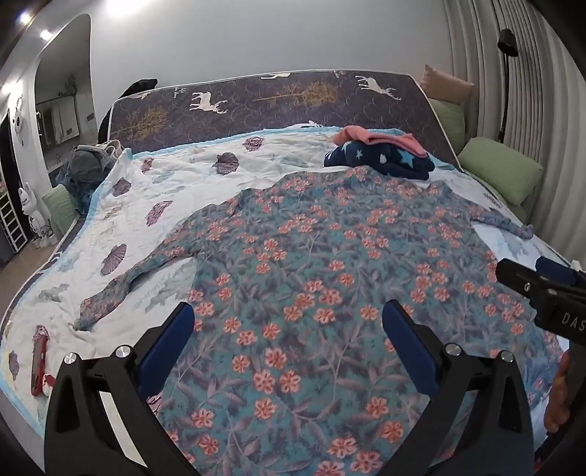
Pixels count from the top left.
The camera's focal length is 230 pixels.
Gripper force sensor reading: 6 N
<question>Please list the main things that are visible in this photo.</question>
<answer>Bed, floral garment, folded cloths, cushions, curtain, gripper jaws, camera</answer>
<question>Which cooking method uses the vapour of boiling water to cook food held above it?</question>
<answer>Steaming</answer>
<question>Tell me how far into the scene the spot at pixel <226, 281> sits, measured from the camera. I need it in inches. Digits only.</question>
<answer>10.3</answer>
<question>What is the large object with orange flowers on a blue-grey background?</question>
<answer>It is a long-sleeved garment that has been spread out flat.</answer>
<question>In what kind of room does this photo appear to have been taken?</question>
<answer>The photo appears to have been taken in a bedroom.</answer>
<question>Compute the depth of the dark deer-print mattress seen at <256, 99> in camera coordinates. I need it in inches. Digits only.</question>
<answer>40.7</answer>
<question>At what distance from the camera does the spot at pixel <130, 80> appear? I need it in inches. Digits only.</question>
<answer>38.6</answer>
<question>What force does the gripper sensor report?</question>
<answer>The gripper sensor reports a force of 6 N.</answer>
